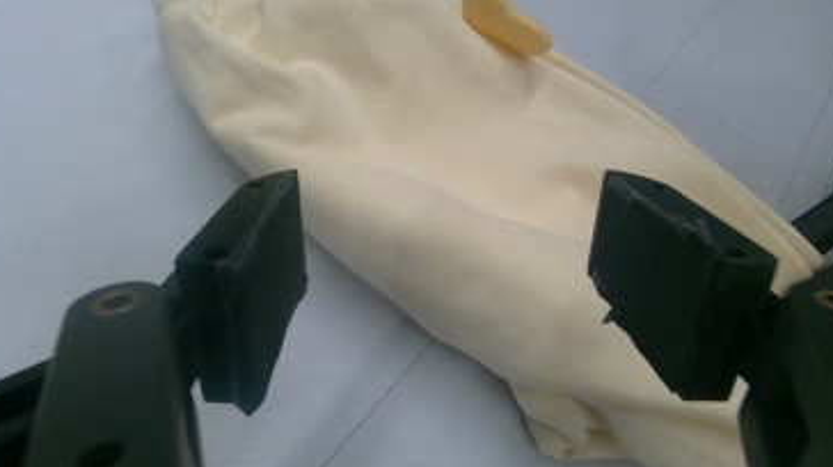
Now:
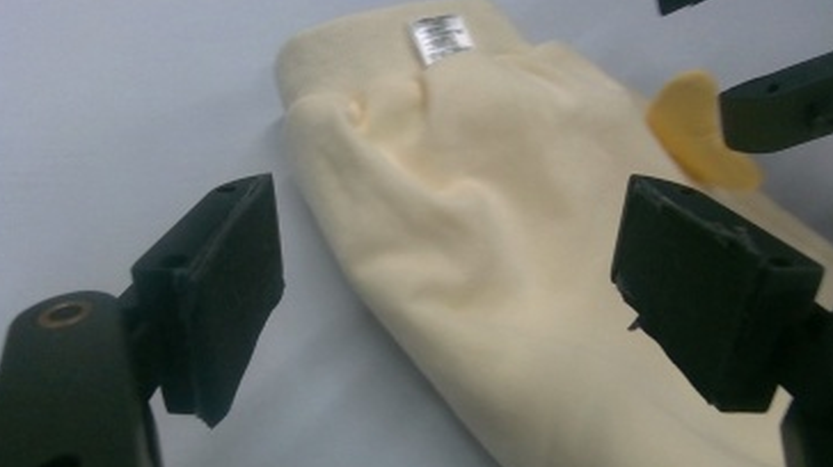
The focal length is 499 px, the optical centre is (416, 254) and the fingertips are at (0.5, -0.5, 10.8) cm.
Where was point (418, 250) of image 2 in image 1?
[264, 107]
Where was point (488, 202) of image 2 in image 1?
[324, 76]
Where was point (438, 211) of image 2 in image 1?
[281, 80]
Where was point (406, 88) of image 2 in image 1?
out of view
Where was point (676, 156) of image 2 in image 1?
[484, 34]
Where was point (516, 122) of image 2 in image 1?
[336, 10]
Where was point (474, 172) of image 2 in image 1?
[310, 55]
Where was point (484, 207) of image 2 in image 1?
[320, 79]
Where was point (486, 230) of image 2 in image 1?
[324, 95]
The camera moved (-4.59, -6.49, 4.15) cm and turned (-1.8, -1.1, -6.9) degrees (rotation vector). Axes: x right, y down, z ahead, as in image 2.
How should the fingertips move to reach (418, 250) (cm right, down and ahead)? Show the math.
Match in image 1: (264, 107)
Lens distortion: small
Without the rotation = (264, 107) rotated by (1.8, 1.1, 6.9) degrees = (293, 74)
Shift in y = 74 − 250 = -176 px
Pixels from centre = 74 − 254 = -180 px
Depth = (focal length × move down − pixels from centre × move ahead) / shift = (499 × (-6.49) − (-180) × 4.15) / (-176) = (-3238.51 − (-747)) / (-176) = -2491.51 / (-176) = 14.2 cm
Right of the camera = (x − centre x) × depth / focal length = (418 − 416) × 14.2 / 499 = 0.1 cm
Down from the camera = (y − centre y) × depth / focal length = (250 − 254) × 14.2 / 499 = -0.1 cm
From the fingertips = (right, down, depth) − fingertips = (0.1, -0.1, 14.2) − (0.5, -0.5, 10.8) = (-0.4, 0.4, 3.4) cm
Would closing now pinch that exact spot? no
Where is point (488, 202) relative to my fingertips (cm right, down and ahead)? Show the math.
Match in image 1: (324, 76)
Lens distortion: small
Without the rotation = (324, 76) rotated by (1.8, 1.1, 6.9) degrees = (356, 49)
Shift in y = 49 − 202 = -153 px
Pixels from centre = 49 − 254 = -205 px
Depth = (focal length × move down − pixels from centre × move ahead) / shift = (499 × (-6.49) − (-205) × 4.15) / (-153) = (-3238.51 − (-850.75)) / (-153) = -2387.76 / (-153) = 15.6 cm
Right of the camera = (x − centre x) × depth / focal length = (488 − 416) × 15.6 / 499 = 2.3 cm
Down from the camera = (y − centre y) × depth / focal length = (202 − 254) × 15.6 / 499 = -1.6 cm
From the fingertips = (right, down, depth) − fingertips = (2.3, -1.6, 15.6) − (0.5, -0.5, 10.8) = (1.8, -1.1, 4.8) cm
Would closing now pinch that exact spot? no
